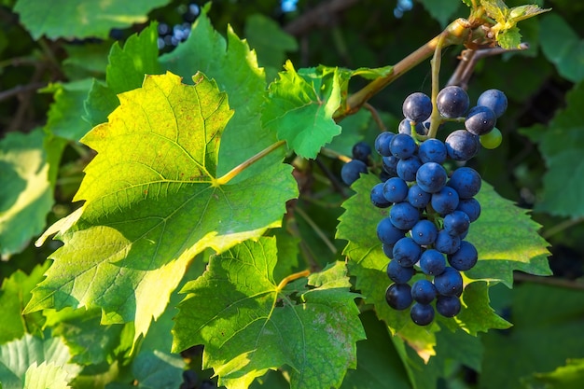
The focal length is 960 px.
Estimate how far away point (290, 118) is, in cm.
51.4
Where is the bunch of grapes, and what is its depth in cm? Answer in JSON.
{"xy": [433, 200], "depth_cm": 47.0}
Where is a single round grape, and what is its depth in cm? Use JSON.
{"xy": [462, 145], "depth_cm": 47.2}
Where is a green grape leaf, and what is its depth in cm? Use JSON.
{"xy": [155, 203], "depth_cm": 50.1}
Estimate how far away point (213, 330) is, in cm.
48.4
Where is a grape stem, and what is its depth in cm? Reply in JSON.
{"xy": [408, 62], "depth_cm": 51.9}
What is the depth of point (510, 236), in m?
0.534
